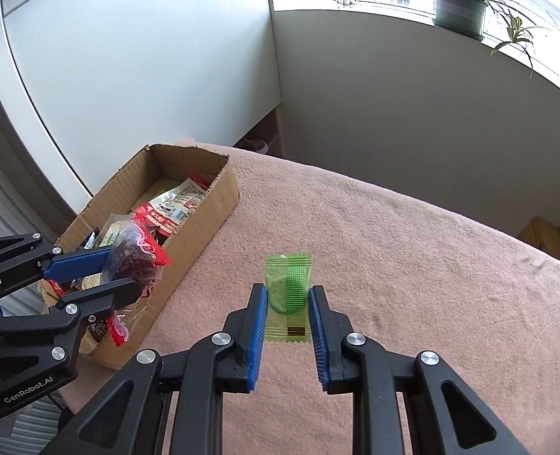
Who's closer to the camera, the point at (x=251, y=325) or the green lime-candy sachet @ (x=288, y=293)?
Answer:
The point at (x=251, y=325), it seems.
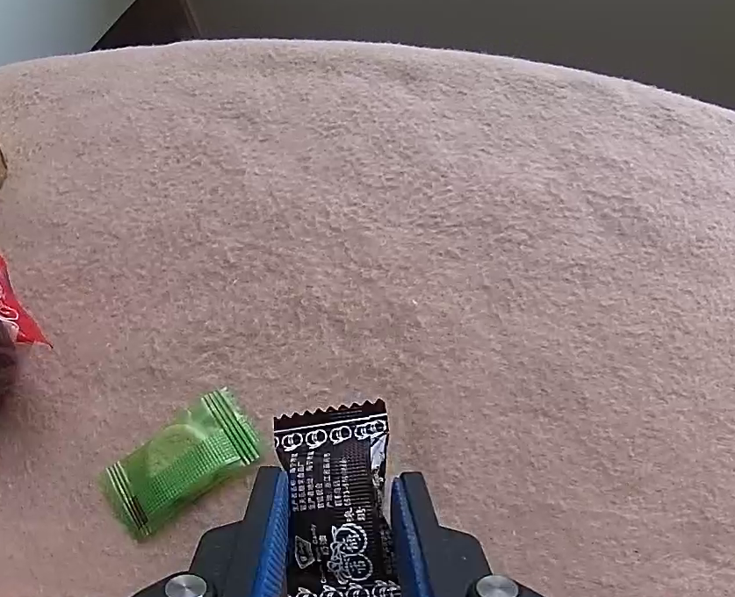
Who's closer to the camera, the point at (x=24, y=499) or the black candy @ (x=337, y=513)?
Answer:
The black candy @ (x=337, y=513), it seems.
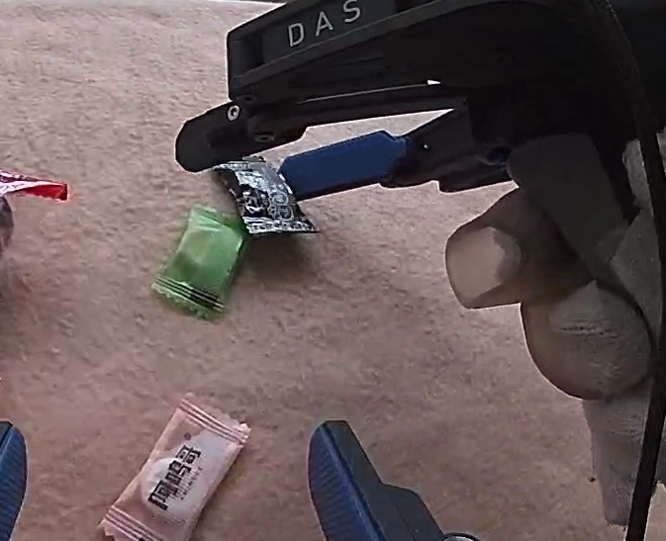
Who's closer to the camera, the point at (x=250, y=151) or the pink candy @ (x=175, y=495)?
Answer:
The pink candy @ (x=175, y=495), it seems.
